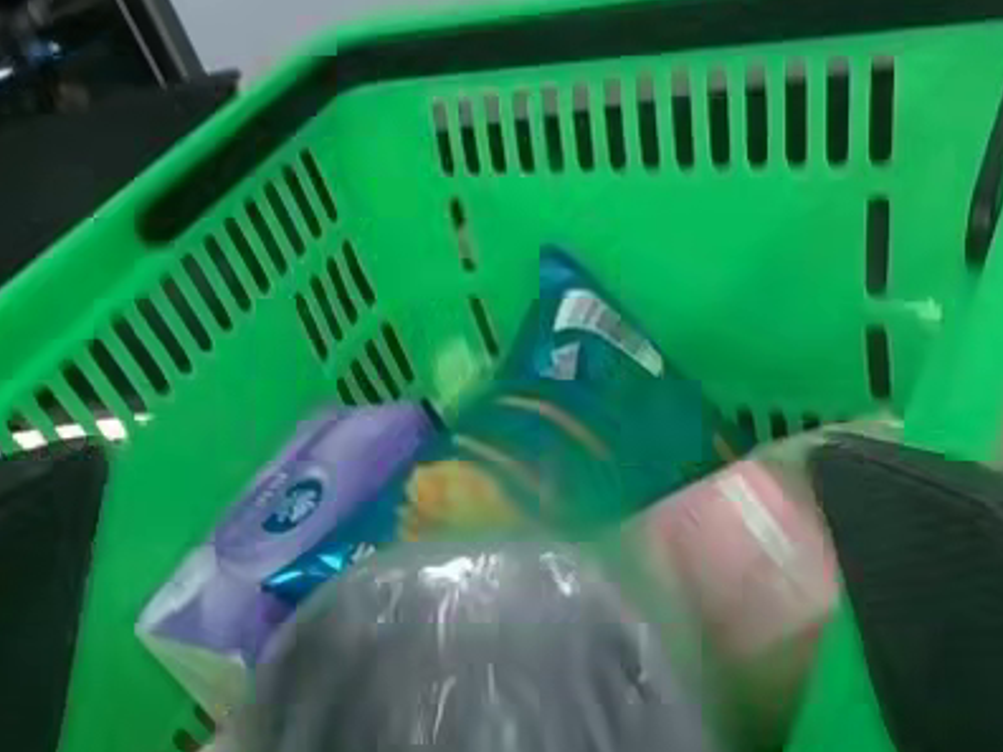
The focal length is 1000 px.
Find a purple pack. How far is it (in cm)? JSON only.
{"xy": [211, 621], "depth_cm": 27.7}
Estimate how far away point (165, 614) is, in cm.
29.1
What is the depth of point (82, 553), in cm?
9.6
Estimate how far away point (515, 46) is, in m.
0.302
